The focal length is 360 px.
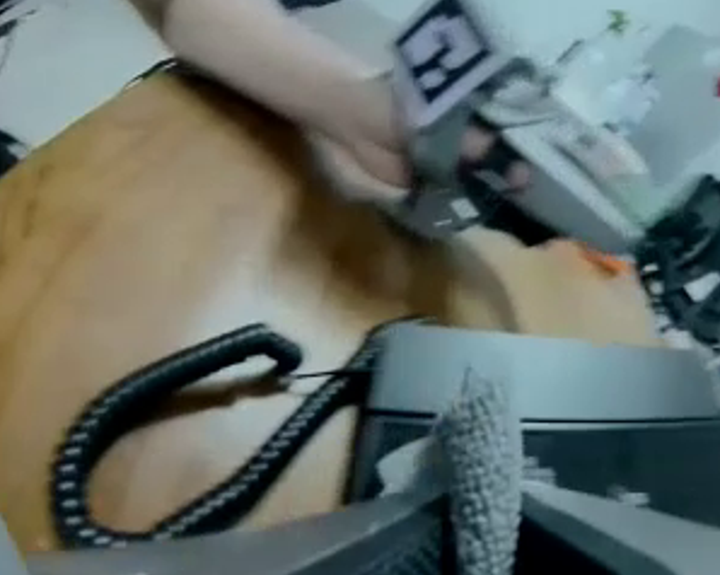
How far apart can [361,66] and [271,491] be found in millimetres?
257

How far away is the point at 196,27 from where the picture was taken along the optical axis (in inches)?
9.87

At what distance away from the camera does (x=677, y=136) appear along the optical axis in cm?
152.1

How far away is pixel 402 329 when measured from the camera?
7.03 inches

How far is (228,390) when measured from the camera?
6.27 inches

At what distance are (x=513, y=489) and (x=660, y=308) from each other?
85.24 inches

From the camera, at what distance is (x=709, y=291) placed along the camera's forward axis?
125.1 cm

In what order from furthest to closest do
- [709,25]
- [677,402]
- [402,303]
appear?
[709,25]
[402,303]
[677,402]

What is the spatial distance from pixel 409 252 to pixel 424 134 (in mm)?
89

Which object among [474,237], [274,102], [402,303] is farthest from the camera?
[474,237]

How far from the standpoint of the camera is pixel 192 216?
0.209 meters

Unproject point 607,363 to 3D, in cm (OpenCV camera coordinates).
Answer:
(12.4, 4.0, 15.3)

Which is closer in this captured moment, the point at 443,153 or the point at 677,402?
the point at 677,402

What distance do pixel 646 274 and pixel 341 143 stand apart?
7.607ft

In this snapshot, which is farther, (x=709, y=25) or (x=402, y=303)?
(x=709, y=25)

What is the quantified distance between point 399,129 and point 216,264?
0.135 meters

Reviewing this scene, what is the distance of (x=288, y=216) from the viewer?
9.41 inches

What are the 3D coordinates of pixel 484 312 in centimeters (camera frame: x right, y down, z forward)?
(9.1, 1.9, 26.0)

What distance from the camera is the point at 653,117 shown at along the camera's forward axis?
60.50 inches

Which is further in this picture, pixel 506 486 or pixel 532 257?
pixel 532 257

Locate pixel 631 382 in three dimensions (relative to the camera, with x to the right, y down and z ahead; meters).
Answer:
(0.133, 0.050, 0.144)

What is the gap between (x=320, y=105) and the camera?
25.2 cm

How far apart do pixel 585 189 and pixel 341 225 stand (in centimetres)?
16.0
